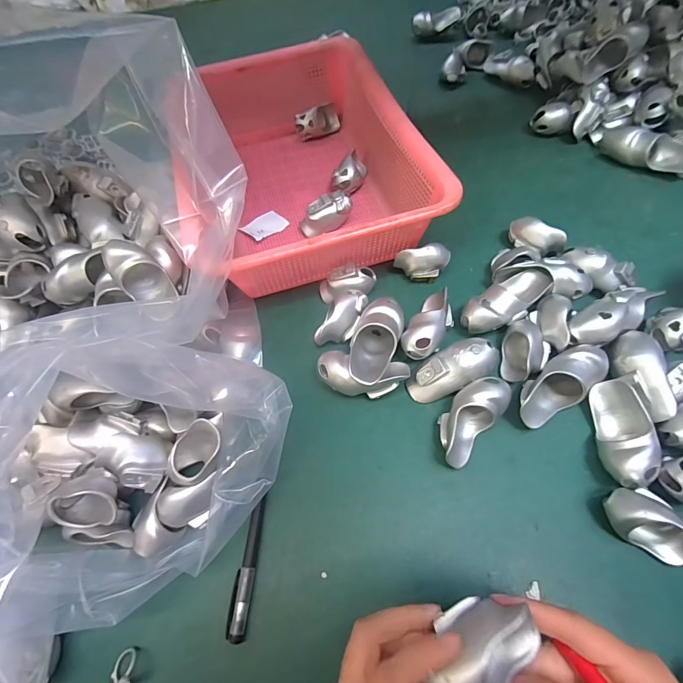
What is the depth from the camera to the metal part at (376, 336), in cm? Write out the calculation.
Edges: (390, 297), (359, 383)
Real size across the view ≈ 8.4 cm
Size in the image = √((390 − 359)² + (383 − 297)²) = 91 px
Focal length ≈ 370 px
Distance = focal length × real size ÷ size in the image = 370 × 8.4 ÷ 91 = 34.2 cm
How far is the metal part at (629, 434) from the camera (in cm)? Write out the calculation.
Edges: (606, 380), (639, 487)
Real size across the view ≈ 8.8 cm
Size in the image = √((639 − 606)² + (487 − 380)²) = 112 px
Distance = focal length × real size ÷ size in the image = 370 × 8.8 ÷ 112 = 29.1 cm
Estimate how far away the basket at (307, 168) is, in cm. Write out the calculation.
Edges: (236, 235), (462, 185)
Real size across the view ≈ 27.7 cm
Size in the image = √((462 − 236)² + (235 − 185)²) = 231 px
Distance = focal length × real size ÷ size in the image = 370 × 27.7 ÷ 231 = 44.4 cm
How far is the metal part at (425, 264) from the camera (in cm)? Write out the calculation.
Edges: (393, 267), (450, 253)
Real size across the view ≈ 6.2 cm
Size in the image = √((450 − 393)² + (267 − 253)²) = 59 px
Distance = focal length × real size ÷ size in the image = 370 × 6.2 ÷ 59 = 38.9 cm
